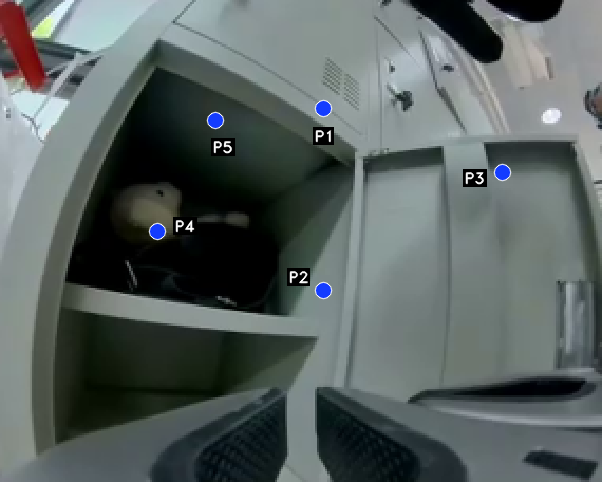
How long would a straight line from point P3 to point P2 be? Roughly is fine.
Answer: around 25 cm
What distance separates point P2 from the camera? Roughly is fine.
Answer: around 30 cm
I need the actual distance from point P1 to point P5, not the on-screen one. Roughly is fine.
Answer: around 13 cm
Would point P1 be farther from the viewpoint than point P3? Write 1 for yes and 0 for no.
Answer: 1
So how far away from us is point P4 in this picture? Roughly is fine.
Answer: around 28 cm
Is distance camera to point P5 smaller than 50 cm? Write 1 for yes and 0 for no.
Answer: 1
